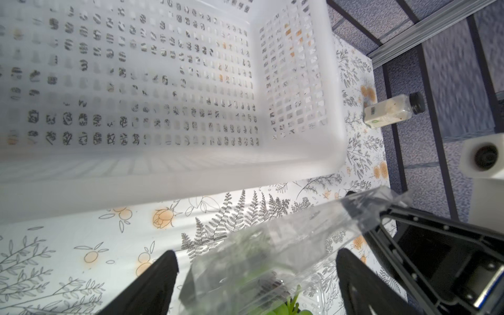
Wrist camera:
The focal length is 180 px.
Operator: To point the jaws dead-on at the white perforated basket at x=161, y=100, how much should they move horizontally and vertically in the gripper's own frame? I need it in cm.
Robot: Move 10.0 centimetres to the left and 5.2 centimetres up to align with the white perforated basket at x=161, y=100.
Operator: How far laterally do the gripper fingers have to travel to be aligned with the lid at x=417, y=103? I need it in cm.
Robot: Estimate: 32.9 centimetres to the right.
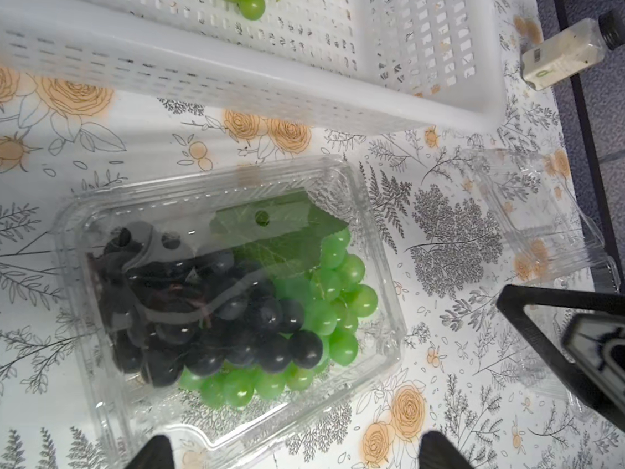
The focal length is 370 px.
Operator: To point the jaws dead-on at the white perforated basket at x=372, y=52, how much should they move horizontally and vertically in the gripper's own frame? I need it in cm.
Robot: Move 7.5 centimetres to the right and 7.4 centimetres up to align with the white perforated basket at x=372, y=52.
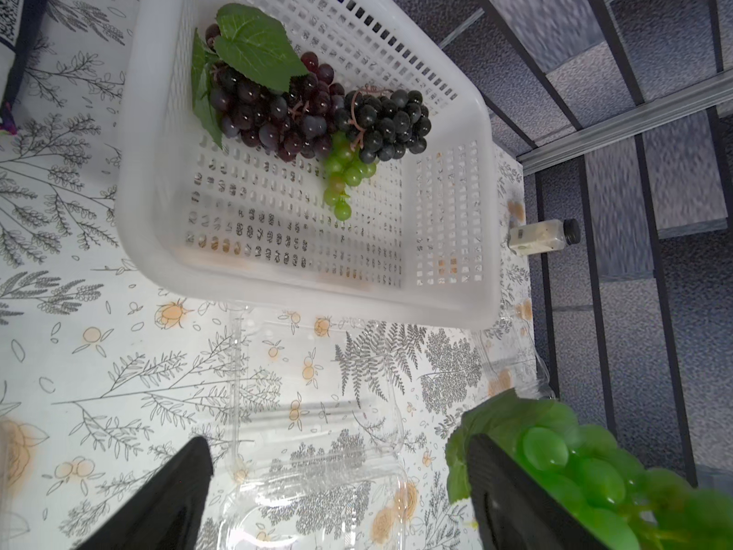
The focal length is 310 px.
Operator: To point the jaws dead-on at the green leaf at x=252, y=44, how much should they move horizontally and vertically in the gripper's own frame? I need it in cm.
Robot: Move 6.3 centimetres to the left and 12.7 centimetres up to align with the green leaf at x=252, y=44.
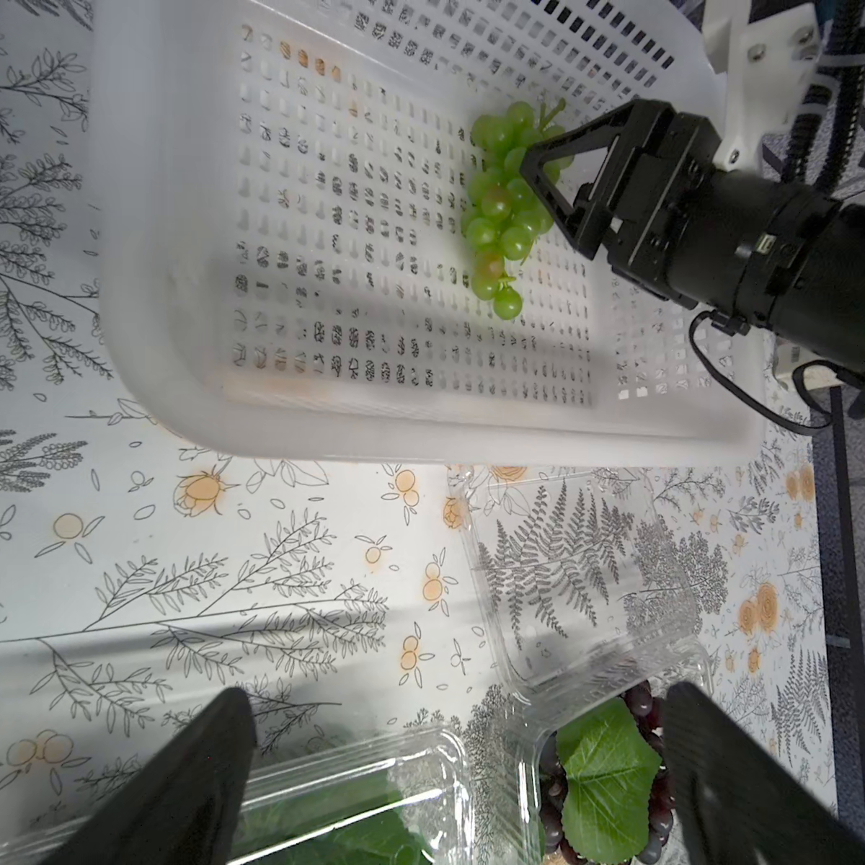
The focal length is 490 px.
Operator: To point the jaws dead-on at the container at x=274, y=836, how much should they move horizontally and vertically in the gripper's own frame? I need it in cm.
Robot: Move 6.6 centimetres to the left and 12.1 centimetres down to align with the container at x=274, y=836.
